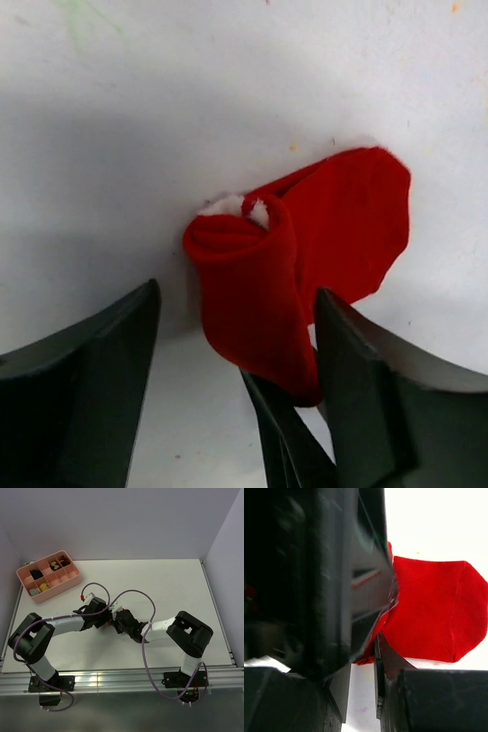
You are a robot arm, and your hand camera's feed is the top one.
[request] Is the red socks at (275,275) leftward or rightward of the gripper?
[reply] Pretty sure it's right.
